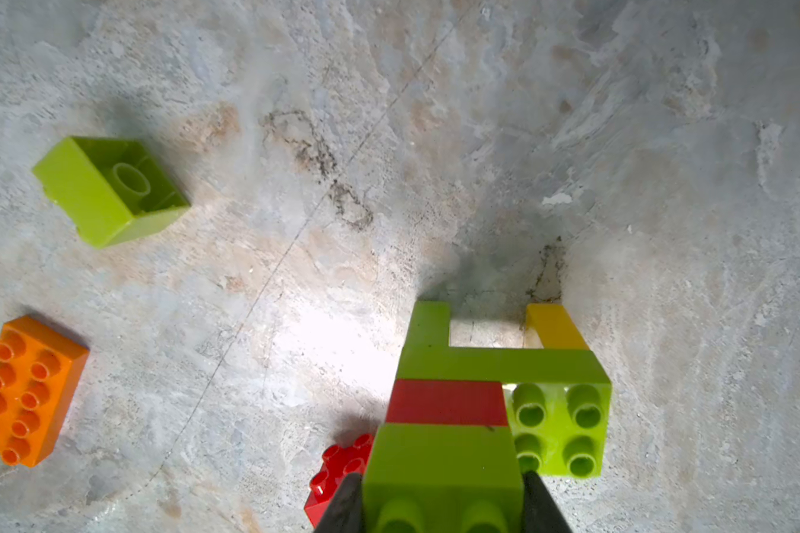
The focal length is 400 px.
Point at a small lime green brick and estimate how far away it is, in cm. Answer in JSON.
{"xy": [101, 177], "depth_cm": 13.4}
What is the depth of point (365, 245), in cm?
16.8
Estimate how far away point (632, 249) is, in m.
0.168
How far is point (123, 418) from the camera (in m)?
0.192
